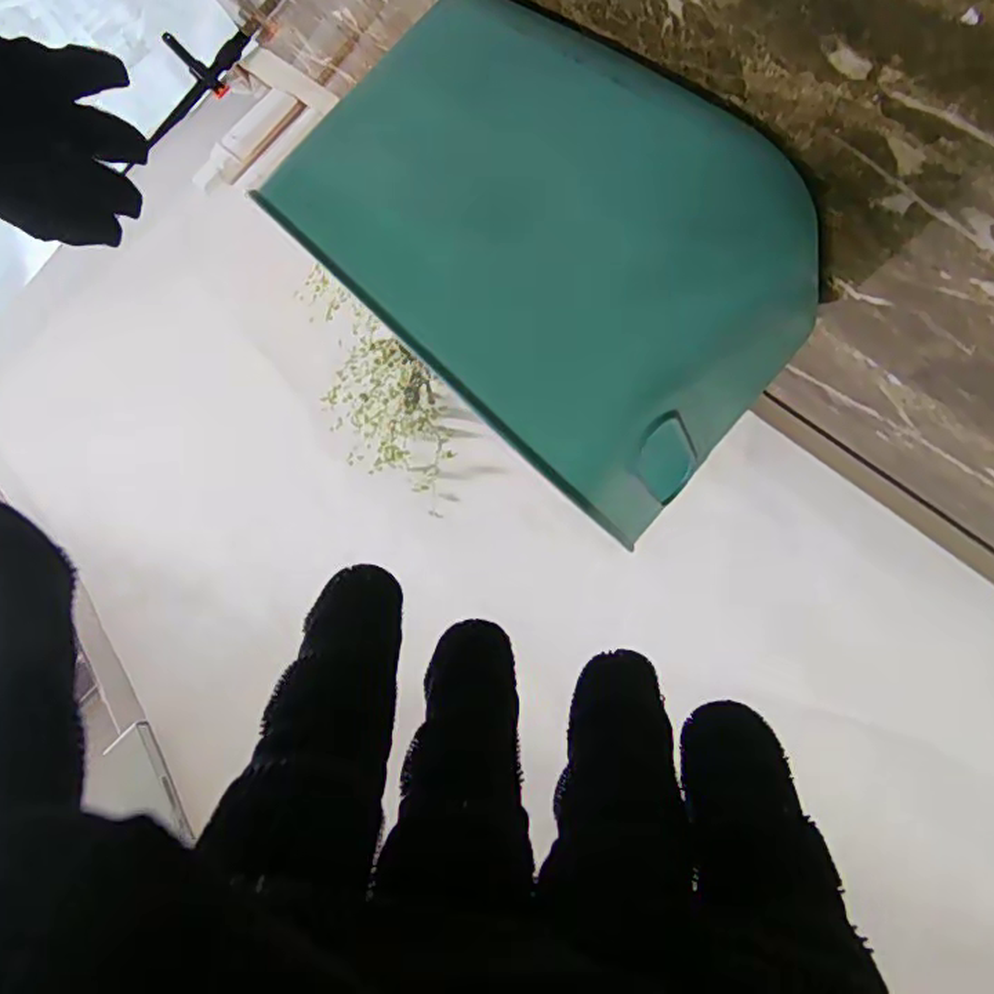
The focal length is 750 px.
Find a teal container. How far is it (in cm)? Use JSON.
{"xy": [550, 211], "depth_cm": 28.8}
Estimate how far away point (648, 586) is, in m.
0.613
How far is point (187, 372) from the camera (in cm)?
90.5
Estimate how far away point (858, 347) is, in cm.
36.7
